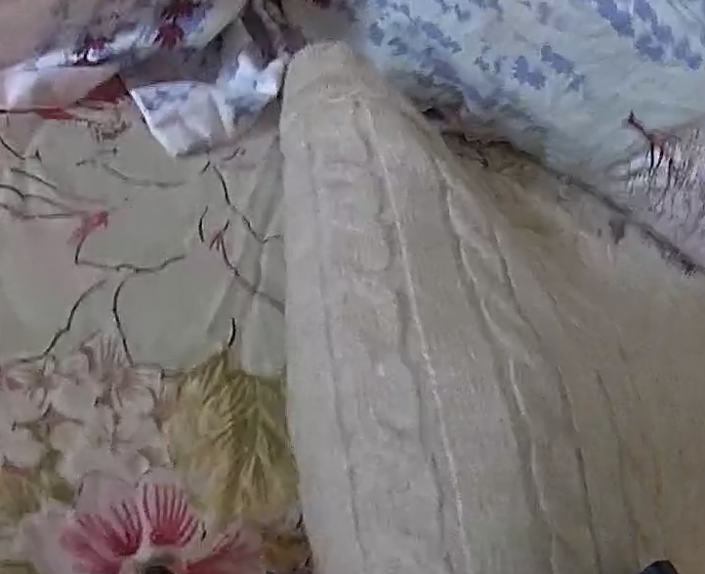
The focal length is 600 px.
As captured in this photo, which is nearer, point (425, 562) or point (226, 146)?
point (425, 562)

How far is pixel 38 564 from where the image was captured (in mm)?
94

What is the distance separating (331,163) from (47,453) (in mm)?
94

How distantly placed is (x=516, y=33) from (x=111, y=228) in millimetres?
157

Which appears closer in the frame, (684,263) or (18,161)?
(18,161)

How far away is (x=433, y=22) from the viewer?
202 millimetres

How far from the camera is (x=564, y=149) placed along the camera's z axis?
0.851ft

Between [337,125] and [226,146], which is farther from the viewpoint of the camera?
[226,146]

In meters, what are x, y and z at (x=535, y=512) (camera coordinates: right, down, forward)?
(0.035, 0.042, 0.104)

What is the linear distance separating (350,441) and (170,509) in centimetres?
4.2

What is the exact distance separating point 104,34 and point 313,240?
9.5 cm

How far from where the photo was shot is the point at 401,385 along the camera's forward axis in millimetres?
113

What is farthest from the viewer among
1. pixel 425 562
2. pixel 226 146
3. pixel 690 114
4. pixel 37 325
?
pixel 690 114

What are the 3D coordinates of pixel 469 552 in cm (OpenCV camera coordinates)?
(2.0, 4.6, 9.5)

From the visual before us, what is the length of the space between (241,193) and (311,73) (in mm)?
43

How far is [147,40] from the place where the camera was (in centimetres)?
16.1

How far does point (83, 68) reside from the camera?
0.516 ft

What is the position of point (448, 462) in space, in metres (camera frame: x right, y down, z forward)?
(0.017, 0.032, 0.104)

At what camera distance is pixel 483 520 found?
9.9cm

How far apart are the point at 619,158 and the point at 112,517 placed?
262 mm

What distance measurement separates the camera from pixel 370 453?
0.350ft

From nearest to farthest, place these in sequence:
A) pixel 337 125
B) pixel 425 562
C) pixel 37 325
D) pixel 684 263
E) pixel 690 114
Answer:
pixel 425 562, pixel 37 325, pixel 337 125, pixel 690 114, pixel 684 263

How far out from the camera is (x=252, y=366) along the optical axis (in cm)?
14.4
